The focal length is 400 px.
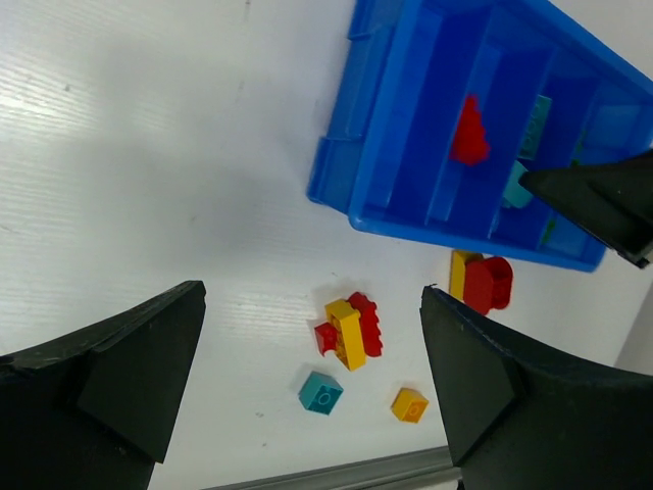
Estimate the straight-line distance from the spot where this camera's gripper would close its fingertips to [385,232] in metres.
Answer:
0.16

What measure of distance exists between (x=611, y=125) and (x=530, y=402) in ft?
1.64

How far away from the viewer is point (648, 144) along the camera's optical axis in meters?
0.42

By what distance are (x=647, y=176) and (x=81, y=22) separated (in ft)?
1.19

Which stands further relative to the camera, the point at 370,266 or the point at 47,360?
the point at 370,266

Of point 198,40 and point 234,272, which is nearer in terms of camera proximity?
point 198,40

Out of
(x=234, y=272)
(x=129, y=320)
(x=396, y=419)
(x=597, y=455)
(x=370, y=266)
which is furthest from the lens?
(x=396, y=419)

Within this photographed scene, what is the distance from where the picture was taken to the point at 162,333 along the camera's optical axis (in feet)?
0.38

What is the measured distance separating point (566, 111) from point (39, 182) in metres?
0.47

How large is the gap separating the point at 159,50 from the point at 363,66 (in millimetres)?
141

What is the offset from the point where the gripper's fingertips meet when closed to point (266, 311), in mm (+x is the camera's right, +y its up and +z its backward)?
(-49, -41, -218)

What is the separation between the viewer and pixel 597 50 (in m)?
0.33

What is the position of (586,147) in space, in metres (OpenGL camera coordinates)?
(0.305, 0.119, -0.466)

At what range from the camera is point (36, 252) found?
0.27 meters

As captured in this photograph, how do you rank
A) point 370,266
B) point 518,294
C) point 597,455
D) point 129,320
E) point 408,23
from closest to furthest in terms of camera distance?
point 597,455, point 129,320, point 408,23, point 370,266, point 518,294

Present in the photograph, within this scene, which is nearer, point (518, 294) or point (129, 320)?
point (129, 320)

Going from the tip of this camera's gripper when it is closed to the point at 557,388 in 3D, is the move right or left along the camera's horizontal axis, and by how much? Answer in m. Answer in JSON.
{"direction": "right", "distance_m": 0.042}

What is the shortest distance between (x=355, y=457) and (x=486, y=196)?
1.128ft

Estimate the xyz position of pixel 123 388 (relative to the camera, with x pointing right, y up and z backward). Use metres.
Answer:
(-0.047, -0.033, -0.093)

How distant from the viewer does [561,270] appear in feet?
1.87

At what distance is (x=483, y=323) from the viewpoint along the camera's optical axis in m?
0.10

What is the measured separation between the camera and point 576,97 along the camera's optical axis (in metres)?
0.40

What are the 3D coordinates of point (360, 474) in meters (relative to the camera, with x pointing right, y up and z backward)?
(0.043, -0.285, -0.504)

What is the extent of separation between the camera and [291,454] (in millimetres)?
436

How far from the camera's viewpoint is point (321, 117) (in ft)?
1.10

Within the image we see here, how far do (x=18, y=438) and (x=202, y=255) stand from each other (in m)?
0.27

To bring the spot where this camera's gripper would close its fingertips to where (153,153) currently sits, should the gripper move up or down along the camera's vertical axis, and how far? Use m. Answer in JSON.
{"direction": "up", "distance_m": 0.084}
